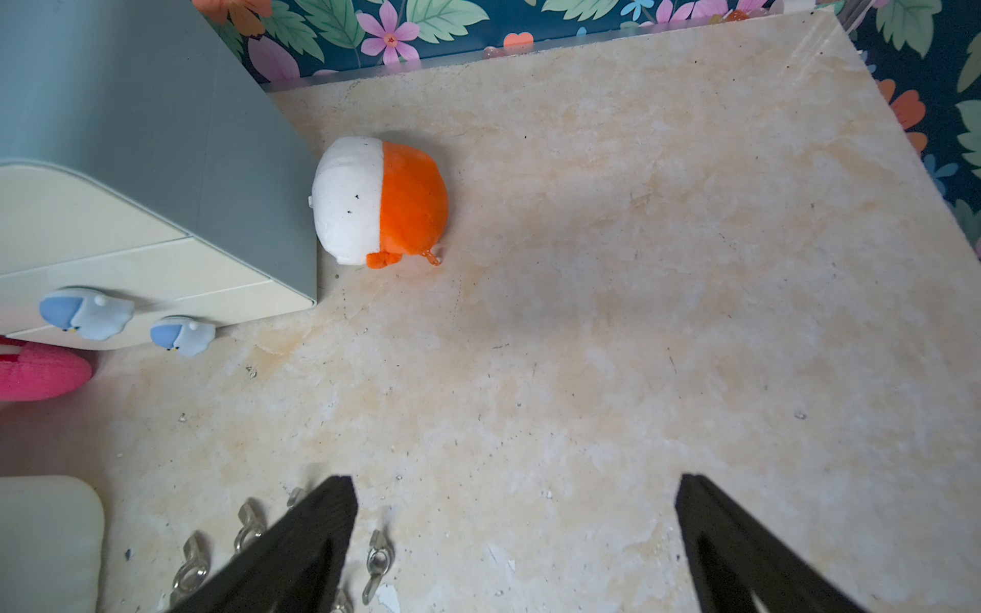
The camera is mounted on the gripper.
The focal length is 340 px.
the orange-white plush at (379, 201) approach depth from the fingertips (cm): 17.1
the orange-white plush at (379, 201) left or right of hand: left
Cam-frame end effector up/down to face the orange-white plush at (379, 201): up
